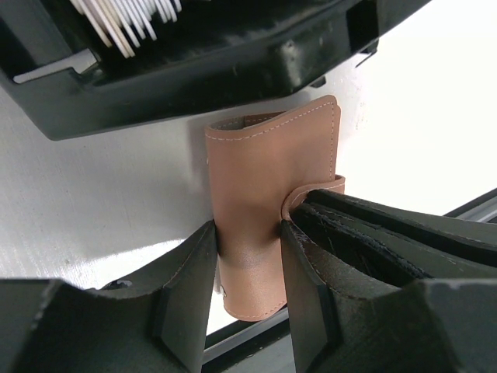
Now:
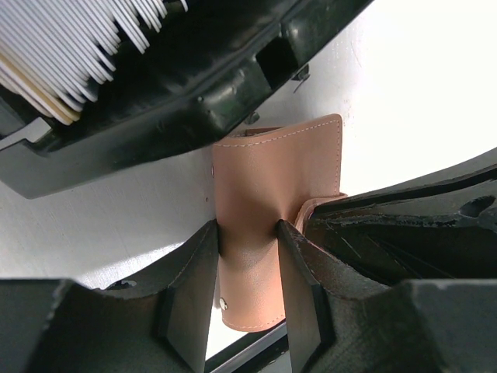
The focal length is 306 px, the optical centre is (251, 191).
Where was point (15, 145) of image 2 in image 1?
[59, 73]
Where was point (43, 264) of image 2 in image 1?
[42, 219]
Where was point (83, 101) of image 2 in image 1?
[143, 37]
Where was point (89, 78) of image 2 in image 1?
[155, 12]
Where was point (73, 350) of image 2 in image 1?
on the gripper
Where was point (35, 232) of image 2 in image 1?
[39, 184]
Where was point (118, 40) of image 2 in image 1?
out of view
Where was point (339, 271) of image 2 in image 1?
on the gripper
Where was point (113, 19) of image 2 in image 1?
out of view
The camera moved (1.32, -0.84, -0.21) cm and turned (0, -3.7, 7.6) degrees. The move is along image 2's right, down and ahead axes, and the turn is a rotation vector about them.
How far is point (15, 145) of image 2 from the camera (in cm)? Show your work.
Same point in image 1: (59, 73)
Lens distortion: small
Corrected for the turn = (59, 73) rotated by (0, 3.7, -7.6) degrees = (72, 102)
Shift in x = 72 − 15 = 57 px
Pixels from centre = 72 − 251 = -179 px
Depth = (focal length × move right − pixels from centre × move ahead) ÷ shift = (306 × 1.32 − (-179) × (-0.21)) ÷ 57 = (403.92 − 37.59) ÷ 57 = 366.33 ÷ 57 = 6.4 cm
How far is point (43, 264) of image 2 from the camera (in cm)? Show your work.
Same point in image 1: (42, 219)
Lens distortion: small
Corrected for the turn = (42, 219) rotated by (0, 3.7, -7.6) degrees = (75, 243)
Shift in x = 75 − 43 = 32 px
Pixels from centre = 75 − 251 = -176 px
Depth = (focal length × move right − pixels from centre × move ahead) ÷ shift = (306 × 1.32 − (-176) × (-0.21)) ÷ 32 = (403.92 − 36.96) ÷ 32 = 366.96 ÷ 32 = 11.5 cm
